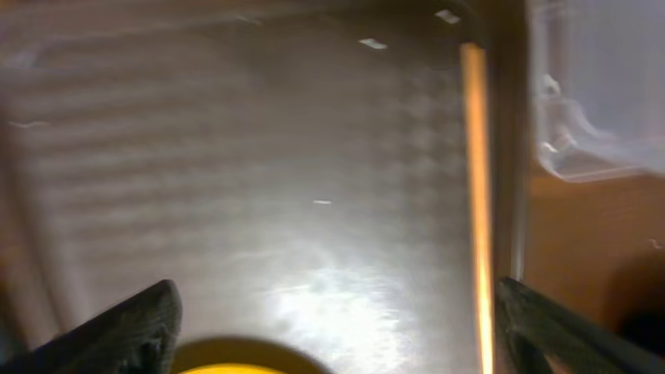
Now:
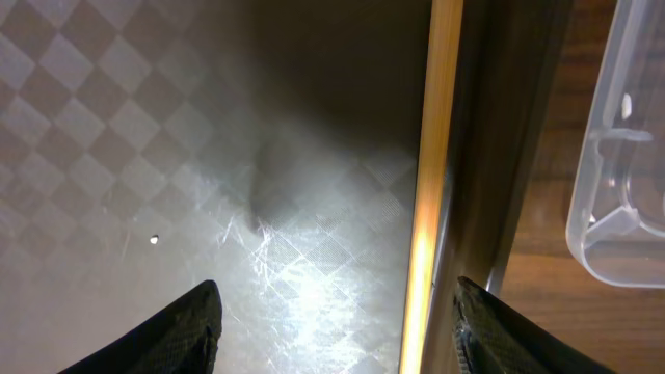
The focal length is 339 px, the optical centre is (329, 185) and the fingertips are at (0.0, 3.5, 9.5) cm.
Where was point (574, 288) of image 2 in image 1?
[559, 194]
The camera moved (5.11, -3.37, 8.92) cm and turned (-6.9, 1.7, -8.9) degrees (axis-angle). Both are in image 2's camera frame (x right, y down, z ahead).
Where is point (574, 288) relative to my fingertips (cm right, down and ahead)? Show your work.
Match in image 1: (559, 194)
Lens distortion: small
Corrected for the turn = (559, 194) rotated by (6.9, -1.7, 8.9) degrees = (543, 188)
Shift in y = 188 - 288 = -100 px
Pixels from centre = 188 - 185 = 3 px
Depth = (focal length * move down - pixels from centre * move ahead) / shift = (339 * (-3.37) - 3 * 8.92) / (-100) = (-1142.43 - 26.76) / (-100) = -1169.19 / (-100) = 11.7 cm
Right of the camera ~ 8.6 cm
Down from the camera ~ 3.6 cm
Offset = (right, down, depth) - fingertips = (8.6, 3.6, 11.7) - (0.0, 3.5, 9.5) = (8.6, 0.1, 2.2) cm
Between the fingers? no
